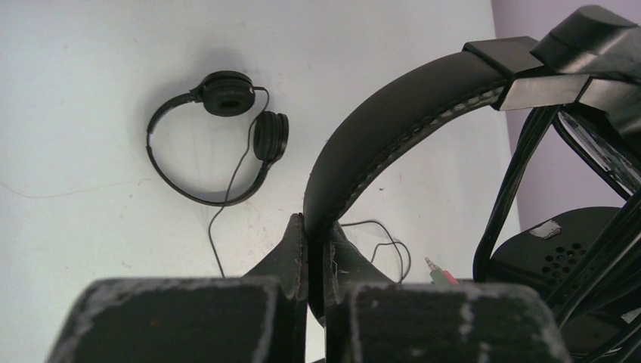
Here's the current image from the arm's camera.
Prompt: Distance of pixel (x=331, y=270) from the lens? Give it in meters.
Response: 0.084 m

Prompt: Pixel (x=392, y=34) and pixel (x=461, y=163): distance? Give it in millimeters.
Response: 290 mm

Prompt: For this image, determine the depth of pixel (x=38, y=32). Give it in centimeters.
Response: 37.7 cm

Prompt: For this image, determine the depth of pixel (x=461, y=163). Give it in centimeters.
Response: 66.6 cm

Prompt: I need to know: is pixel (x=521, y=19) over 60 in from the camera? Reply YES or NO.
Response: NO

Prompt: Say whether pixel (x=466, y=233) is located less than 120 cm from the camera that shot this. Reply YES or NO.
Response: YES

